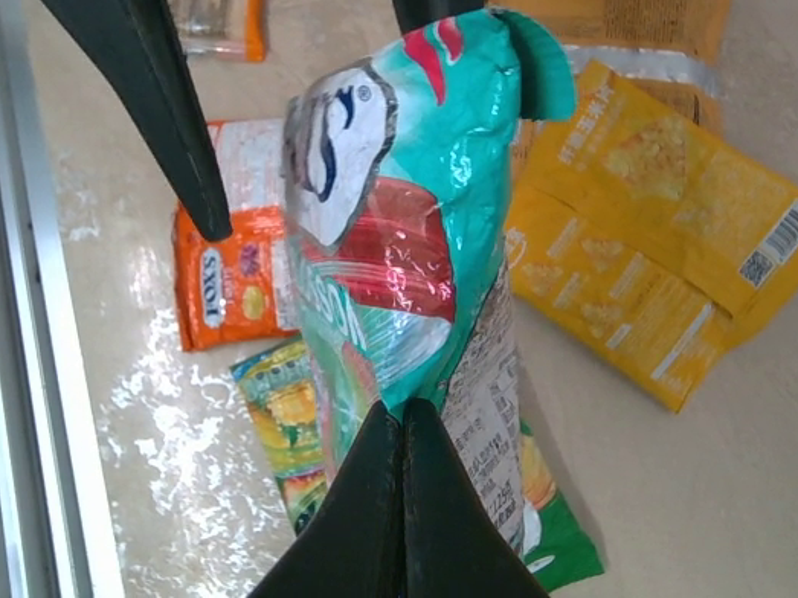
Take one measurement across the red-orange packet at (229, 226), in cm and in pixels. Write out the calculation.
Real size ≈ 12.9 cm
Endpoints: (223, 122), (237, 341)
Size in the image = sqrt((237 - 223)^2 + (341 - 122)^2) = 219 px
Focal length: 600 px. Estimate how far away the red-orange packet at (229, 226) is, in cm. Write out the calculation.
Distance from the camera = focal length * real size / size in the image = 600 * 12.9 / 219 = 35.3 cm
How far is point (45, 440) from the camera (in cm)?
33.3
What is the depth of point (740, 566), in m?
0.291
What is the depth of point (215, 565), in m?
0.308
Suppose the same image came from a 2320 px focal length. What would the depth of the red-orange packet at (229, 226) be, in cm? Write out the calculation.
Distance from the camera = focal length * real size / size in the image = 2320 * 12.9 / 219 = 136.7 cm
